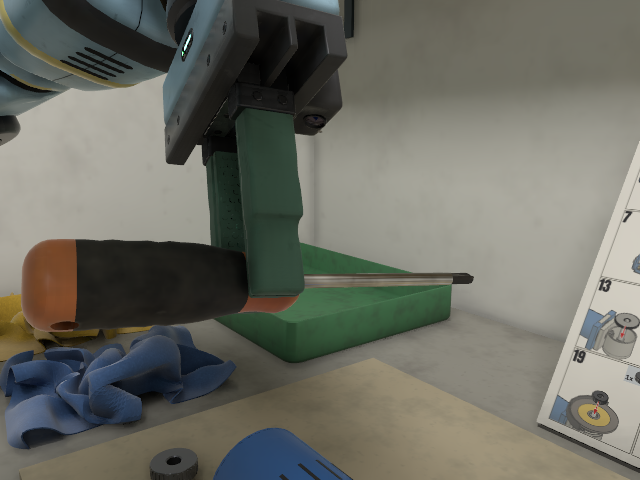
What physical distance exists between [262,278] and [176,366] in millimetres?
353

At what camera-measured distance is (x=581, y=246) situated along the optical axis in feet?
2.113

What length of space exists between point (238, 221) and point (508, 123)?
554mm

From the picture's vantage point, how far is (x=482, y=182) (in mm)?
746

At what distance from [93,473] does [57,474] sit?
0.082ft

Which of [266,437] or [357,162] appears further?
[357,162]

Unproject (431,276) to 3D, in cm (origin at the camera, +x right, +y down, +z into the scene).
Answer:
(5.4, 1.8, 26.7)

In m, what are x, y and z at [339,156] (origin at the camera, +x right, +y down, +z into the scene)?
(0.035, -0.151, 0.987)

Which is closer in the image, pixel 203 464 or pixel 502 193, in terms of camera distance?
pixel 203 464

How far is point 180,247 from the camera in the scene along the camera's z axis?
204mm

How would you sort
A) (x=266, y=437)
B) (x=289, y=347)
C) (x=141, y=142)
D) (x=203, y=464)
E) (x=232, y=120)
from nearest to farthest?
(x=232, y=120)
(x=266, y=437)
(x=203, y=464)
(x=289, y=347)
(x=141, y=142)

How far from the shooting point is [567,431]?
1.477ft

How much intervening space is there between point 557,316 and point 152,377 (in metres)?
0.481

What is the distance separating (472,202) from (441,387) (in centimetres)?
30.8

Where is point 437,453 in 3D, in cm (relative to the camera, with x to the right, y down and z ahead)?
(8.8, 16.1, 41.2)

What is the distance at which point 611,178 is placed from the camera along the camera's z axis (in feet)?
1.994

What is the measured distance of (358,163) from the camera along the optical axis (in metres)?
0.948

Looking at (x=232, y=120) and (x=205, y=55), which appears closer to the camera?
(x=205, y=55)

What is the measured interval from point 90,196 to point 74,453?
1.607ft

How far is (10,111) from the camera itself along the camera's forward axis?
1.398ft

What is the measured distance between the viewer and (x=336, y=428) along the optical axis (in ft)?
1.467

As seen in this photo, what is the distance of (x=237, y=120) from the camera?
223 millimetres

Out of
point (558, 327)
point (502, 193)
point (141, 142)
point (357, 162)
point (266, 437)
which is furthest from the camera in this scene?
point (357, 162)
